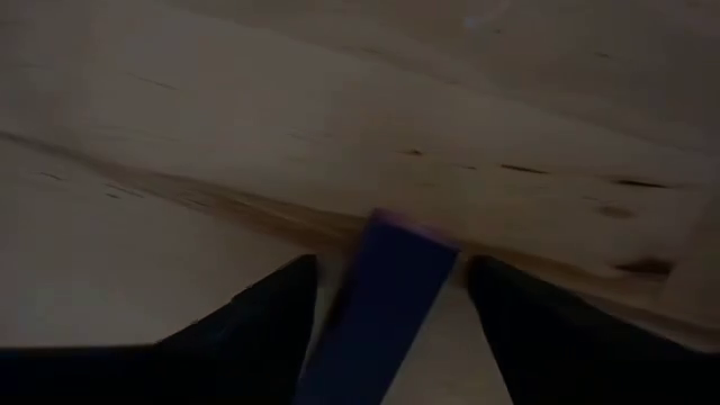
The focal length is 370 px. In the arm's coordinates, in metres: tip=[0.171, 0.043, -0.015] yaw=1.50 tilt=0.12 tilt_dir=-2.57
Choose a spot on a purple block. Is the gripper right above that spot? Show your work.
Purple block: pixel (387, 298)
Spot straight below the gripper: (398, 266)
Offset right in the image ≈ -0.004 m
Offset up in the image ≈ -0.002 m
Image right, in the arm's axes = (cos(yaw), sin(yaw)) = (cos(1.50), sin(1.50)) = (0.071, 0.997)
Image up, in the arm's axes = (-sin(yaw), cos(yaw)) = (-0.997, 0.071)
Move = offset right × image right + offset up × image up = -0.004 × (0.071, 0.997) + (-0.002) × (-0.997, 0.071) = (0.002, -0.004) m
New position = tip + move = (0.171, 0.043) + (0.002, -0.004) = (0.173, 0.039) m
Length of the move = √(0.002² + (-0.004)²) = 0.004 m
Lined up (within 0.02 m)? 0.004 < 0.02, so yes
